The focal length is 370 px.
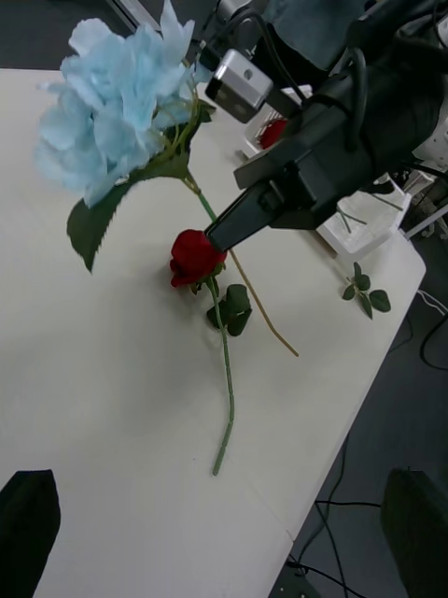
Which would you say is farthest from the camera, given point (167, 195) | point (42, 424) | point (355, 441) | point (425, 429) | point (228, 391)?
point (425, 429)

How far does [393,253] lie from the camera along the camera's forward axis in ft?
3.113

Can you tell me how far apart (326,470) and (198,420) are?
196 mm

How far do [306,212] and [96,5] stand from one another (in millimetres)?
2893

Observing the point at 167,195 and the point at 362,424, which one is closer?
the point at 167,195

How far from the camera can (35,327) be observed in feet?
1.220

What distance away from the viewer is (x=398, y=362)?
217.0 centimetres

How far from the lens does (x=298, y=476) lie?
1.484 feet

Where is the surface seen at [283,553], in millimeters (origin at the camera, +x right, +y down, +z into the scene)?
(66, 276, 393)

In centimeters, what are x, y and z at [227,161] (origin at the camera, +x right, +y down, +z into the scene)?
(1.0, -27.7, 73.4)

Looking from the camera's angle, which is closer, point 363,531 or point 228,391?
point 228,391

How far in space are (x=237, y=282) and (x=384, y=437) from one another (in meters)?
1.598

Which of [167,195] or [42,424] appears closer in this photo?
[42,424]

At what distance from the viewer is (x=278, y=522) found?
40.7cm

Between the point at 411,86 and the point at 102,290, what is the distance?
35.8cm

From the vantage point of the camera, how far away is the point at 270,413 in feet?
1.566

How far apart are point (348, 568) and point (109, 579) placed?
140.6 cm

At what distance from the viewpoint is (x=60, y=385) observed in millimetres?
357

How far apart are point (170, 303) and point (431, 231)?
3.512m

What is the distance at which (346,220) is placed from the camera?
851 mm

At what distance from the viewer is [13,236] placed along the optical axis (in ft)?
1.342

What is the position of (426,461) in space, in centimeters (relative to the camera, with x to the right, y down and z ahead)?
(104.6, 83.1, 185.8)

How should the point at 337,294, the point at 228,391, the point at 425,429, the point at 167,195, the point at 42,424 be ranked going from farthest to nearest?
the point at 425,429 > the point at 337,294 > the point at 167,195 > the point at 228,391 > the point at 42,424
